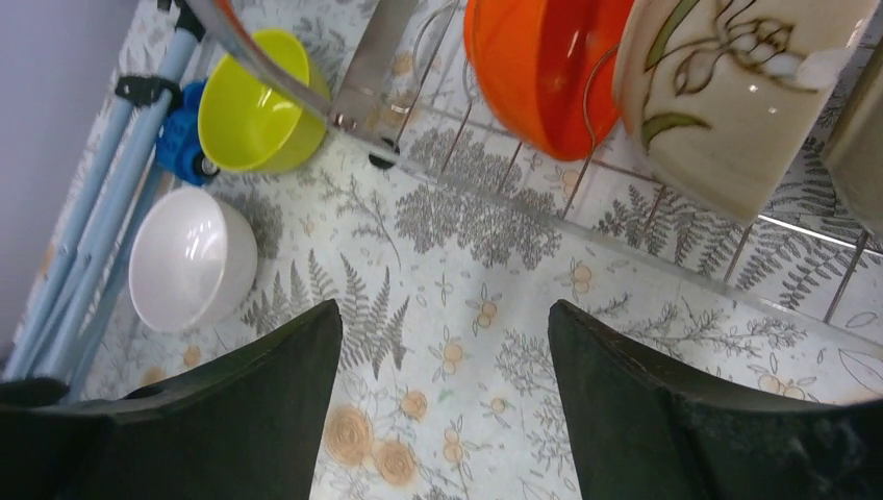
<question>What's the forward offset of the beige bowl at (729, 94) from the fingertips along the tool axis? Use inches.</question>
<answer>1.5 inches.</answer>
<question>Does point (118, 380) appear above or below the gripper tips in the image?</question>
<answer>Below.</answer>
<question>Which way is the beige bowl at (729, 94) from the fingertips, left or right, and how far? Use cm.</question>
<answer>8.3 centimetres to the right.</answer>
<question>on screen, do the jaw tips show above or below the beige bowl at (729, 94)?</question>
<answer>Below.</answer>
